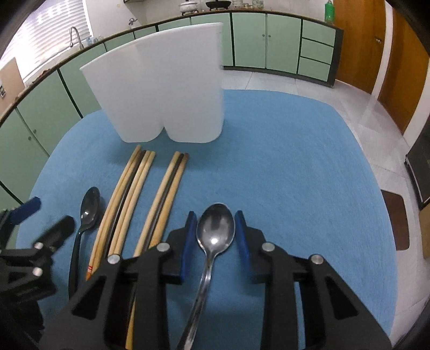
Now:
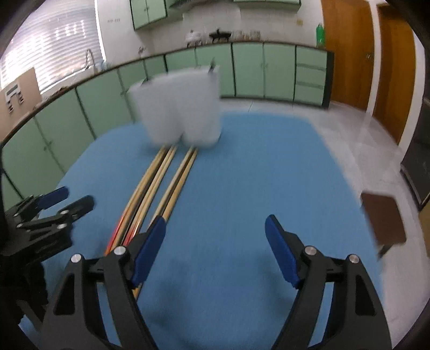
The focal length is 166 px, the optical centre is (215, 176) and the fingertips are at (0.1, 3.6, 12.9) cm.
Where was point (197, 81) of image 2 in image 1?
[193, 39]
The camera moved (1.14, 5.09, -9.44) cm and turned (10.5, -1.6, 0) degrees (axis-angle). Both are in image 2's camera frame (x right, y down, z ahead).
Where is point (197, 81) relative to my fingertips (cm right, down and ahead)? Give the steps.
In image 1: (193, 39)
Lens distortion: too large to triangulate
Depth by eye ~ 20.7 cm
Right of the camera ~ -2.5 cm
Down from the camera ~ -13.5 cm
From the fingertips = (right, down, depth) - fingertips = (-2.5, -13.5, 20.7) - (0.1, 3.6, 12.9) = (-2.6, -17.1, 7.8) cm
If I closed now, would that point be between the fingertips? no
